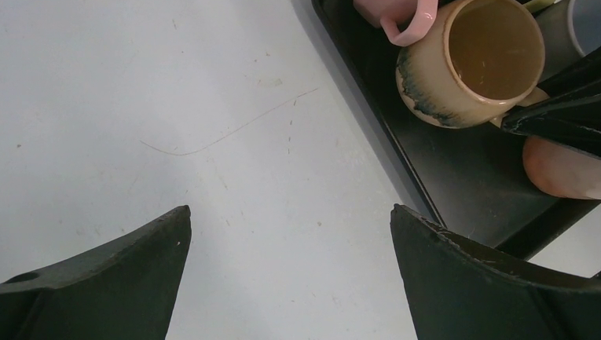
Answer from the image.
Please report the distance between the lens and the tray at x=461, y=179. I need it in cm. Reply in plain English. Depth: 34.6 centimeters.
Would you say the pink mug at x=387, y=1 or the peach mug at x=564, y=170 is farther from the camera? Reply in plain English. The peach mug is further.
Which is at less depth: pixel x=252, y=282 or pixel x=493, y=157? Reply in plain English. Closer: pixel x=252, y=282
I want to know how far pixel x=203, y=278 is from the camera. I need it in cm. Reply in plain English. Somewhere near 28.7 centimeters.
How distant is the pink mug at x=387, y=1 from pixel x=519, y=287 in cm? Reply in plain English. Looks like 26.3 centimeters.
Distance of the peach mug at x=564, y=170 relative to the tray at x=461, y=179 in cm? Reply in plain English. Just about 8.7 centimeters.
